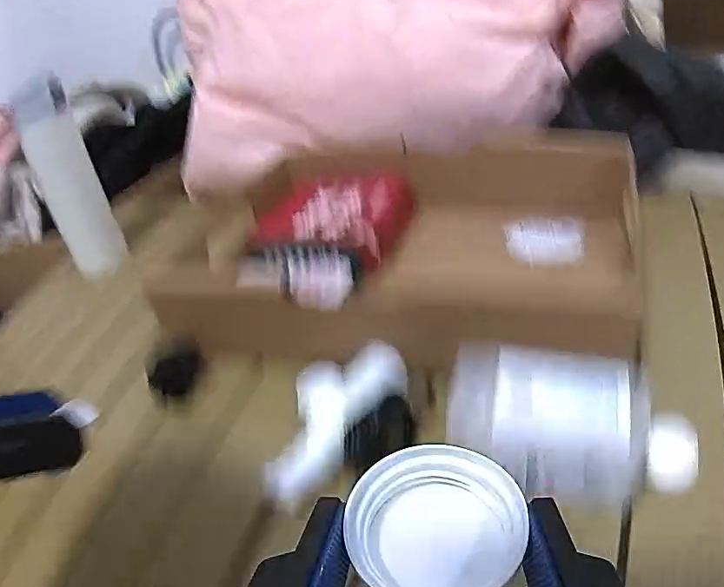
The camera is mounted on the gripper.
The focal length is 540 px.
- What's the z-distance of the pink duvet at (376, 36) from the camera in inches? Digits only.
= 17.5
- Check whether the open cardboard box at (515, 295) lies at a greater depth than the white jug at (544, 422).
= Yep
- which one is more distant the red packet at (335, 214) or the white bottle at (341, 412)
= red packet
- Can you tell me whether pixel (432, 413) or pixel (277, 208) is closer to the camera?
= pixel (432, 413)
